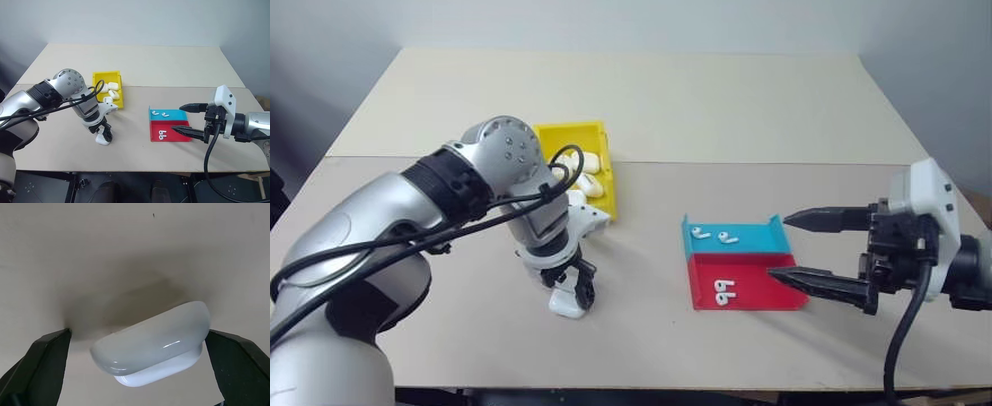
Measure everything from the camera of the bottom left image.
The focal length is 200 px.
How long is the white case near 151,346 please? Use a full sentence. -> The span of the white case near 151,346 along its longest direction is 4.8 cm.
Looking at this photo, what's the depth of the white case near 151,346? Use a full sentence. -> From the lens, the white case near 151,346 is about 7.8 cm away.
